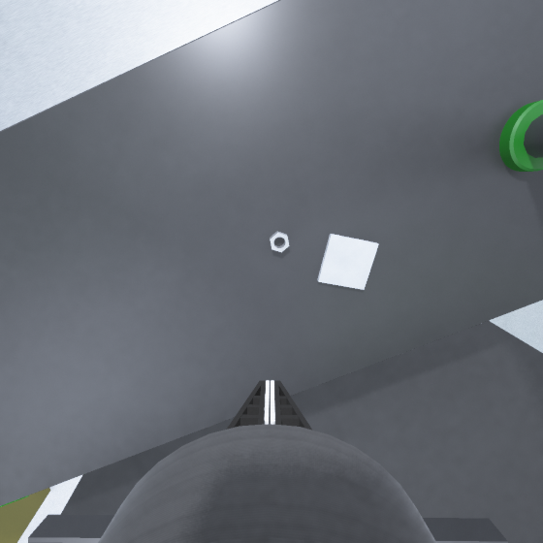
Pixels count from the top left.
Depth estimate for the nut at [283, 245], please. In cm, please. It's about 42 cm away.
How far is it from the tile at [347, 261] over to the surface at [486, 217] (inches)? 9 in
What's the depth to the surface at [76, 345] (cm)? It's 45 cm away.
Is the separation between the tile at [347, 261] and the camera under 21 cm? Nope
